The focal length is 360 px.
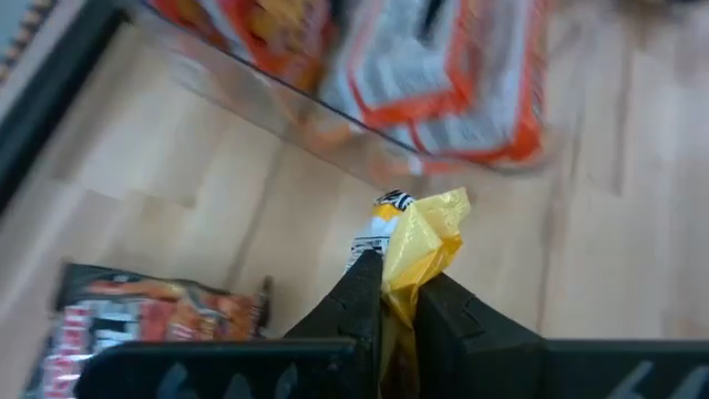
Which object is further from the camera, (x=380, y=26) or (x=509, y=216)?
(x=509, y=216)

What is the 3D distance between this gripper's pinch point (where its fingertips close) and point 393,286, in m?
0.026

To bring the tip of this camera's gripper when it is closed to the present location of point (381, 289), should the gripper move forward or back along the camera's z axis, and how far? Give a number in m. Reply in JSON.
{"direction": "back", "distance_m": 0.029}

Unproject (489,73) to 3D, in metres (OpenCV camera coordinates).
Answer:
(0.068, -0.067, 0.184)

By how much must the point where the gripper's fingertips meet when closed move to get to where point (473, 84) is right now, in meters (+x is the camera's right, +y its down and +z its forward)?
(0.049, -0.079, 0.072)

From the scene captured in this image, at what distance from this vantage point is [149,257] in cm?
22.0

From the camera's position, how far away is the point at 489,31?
19.1 centimetres

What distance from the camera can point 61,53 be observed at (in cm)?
23.1

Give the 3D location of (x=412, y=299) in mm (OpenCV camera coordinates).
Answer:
(12, 21, 79)

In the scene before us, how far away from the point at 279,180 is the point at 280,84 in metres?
0.064

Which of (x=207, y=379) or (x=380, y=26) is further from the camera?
(x=380, y=26)

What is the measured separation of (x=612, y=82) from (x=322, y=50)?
0.886 feet

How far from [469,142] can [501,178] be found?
0.101 m

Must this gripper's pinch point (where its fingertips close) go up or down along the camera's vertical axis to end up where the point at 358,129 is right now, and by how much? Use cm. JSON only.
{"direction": "up", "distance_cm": 6.4}

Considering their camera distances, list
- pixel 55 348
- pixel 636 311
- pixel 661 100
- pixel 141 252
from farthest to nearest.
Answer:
pixel 661 100
pixel 636 311
pixel 141 252
pixel 55 348

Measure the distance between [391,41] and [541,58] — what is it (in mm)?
80

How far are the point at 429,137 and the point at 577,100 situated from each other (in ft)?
0.631

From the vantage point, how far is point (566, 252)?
272 millimetres

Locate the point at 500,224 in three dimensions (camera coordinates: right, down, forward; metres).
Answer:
(0.106, 0.016, 0.267)

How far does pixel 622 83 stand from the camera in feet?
1.066

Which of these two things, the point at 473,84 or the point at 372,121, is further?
the point at 372,121

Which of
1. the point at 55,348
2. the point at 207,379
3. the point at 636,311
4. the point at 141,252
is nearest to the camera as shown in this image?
the point at 207,379

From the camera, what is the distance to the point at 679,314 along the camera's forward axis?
27.6cm

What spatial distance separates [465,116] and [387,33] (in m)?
0.065

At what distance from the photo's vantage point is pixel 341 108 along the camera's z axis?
221 mm

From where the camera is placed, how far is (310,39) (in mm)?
222

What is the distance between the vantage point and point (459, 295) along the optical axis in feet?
0.247
